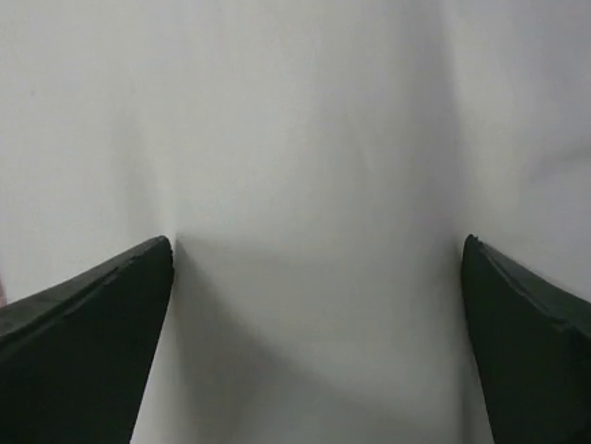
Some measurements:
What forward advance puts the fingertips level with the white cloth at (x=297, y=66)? Roughly 4.5 centimetres
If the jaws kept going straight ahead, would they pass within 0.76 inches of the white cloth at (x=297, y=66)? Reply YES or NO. NO
